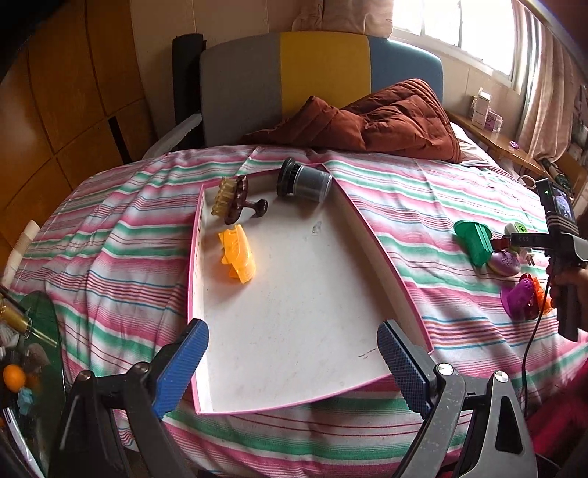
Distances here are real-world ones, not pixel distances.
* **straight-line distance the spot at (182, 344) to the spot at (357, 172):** 14.8 in
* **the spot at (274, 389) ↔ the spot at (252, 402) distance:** 0.8 in
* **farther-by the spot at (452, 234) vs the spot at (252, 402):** 4.6 in
